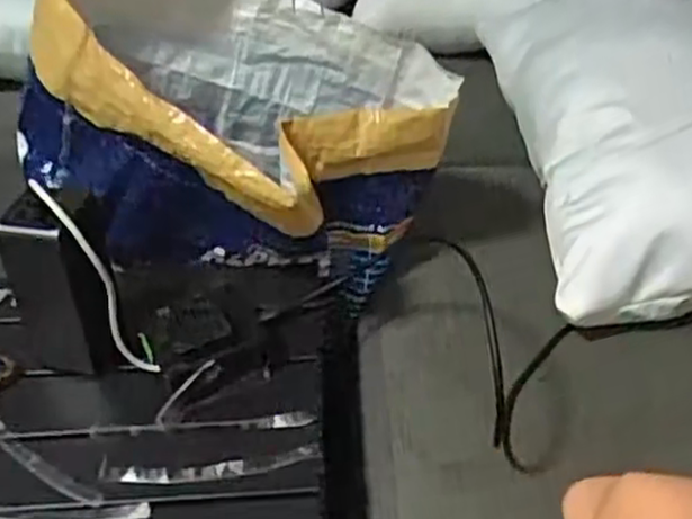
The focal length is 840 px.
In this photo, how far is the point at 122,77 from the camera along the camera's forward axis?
0.58 metres

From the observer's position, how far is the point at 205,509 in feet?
1.75

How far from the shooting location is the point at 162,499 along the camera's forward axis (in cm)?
53.4

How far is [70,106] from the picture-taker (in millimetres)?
633

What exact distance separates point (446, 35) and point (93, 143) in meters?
0.63

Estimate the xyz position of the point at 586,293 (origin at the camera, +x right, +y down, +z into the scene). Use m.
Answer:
(0.193, 0.027, 0.667)

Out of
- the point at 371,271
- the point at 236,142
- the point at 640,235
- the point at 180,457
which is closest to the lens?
the point at 180,457

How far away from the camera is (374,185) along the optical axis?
0.70 meters

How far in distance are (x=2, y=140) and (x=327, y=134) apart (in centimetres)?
55.7

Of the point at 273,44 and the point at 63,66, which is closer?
the point at 63,66

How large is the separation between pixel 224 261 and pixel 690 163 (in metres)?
0.40

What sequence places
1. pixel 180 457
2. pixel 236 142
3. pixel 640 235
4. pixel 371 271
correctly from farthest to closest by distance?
pixel 236 142
pixel 371 271
pixel 640 235
pixel 180 457

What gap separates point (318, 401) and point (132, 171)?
0.22 metres

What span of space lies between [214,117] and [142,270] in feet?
0.55

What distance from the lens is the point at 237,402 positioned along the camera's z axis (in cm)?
59.1

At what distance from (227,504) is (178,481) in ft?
0.12

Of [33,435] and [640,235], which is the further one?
[640,235]

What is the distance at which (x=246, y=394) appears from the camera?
59.4cm

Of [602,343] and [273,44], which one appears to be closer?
[602,343]

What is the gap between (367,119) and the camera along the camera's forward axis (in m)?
0.65

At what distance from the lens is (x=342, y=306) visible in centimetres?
72.6

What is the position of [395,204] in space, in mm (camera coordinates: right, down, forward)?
(43, -48, 720)

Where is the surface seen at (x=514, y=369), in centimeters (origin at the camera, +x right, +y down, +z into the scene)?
(16.4, 10.6, 81.3)
